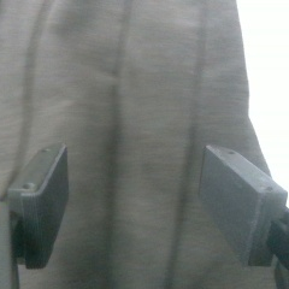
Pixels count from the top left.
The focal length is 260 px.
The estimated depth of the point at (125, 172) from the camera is 18.6 centimetres.
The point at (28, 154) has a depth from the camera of 17.9 centimetres.
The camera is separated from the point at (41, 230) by 7.0 centimetres.
